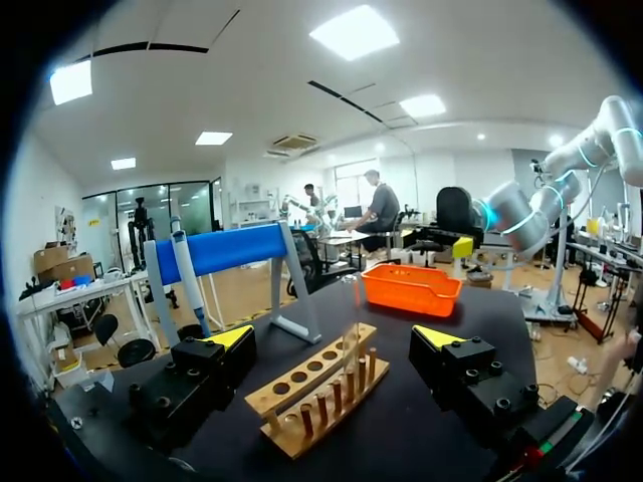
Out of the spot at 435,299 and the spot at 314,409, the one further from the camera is the spot at 435,299.
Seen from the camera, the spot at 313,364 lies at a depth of 269 millimetres.
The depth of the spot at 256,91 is 1945 millimetres.
